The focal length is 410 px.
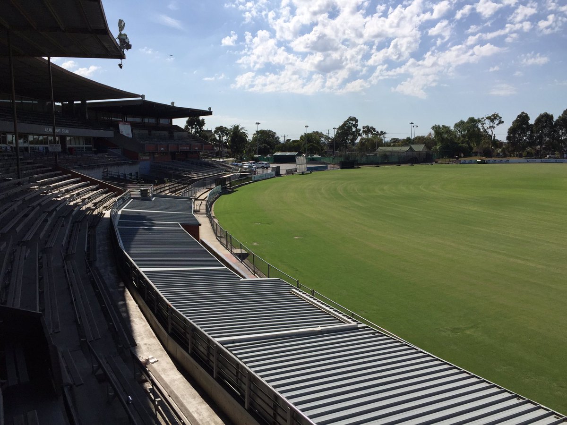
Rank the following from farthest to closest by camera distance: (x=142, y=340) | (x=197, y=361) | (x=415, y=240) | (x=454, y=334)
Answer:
(x=415, y=240) > (x=454, y=334) > (x=142, y=340) > (x=197, y=361)

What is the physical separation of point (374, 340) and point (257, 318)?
107 inches

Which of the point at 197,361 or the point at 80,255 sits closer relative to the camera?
the point at 197,361

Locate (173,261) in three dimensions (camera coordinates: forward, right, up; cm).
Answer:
(1412, -384, -170)

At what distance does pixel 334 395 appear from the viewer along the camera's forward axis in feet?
20.9

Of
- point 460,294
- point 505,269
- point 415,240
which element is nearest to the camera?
point 460,294

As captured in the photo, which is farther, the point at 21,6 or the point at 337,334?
the point at 21,6

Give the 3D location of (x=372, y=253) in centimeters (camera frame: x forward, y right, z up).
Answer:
(2228, 486, -224)

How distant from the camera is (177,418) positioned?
6.80m

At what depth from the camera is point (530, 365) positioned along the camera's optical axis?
11.1m

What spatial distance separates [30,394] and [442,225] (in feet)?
90.4

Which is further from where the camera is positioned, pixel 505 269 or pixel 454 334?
pixel 505 269

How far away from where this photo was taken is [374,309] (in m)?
14.8

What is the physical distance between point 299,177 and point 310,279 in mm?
53488

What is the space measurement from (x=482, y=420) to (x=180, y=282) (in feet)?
27.5

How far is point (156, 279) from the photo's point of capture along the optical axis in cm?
1177

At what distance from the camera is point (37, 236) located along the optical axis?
50.9 feet

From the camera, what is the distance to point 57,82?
1513 inches

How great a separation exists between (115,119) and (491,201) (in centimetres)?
5373

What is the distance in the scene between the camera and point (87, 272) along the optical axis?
1327cm

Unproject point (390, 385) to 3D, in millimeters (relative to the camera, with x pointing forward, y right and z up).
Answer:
(6785, 1779, -2884)

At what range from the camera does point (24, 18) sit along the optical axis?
1898 centimetres

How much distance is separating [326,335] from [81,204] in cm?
2000
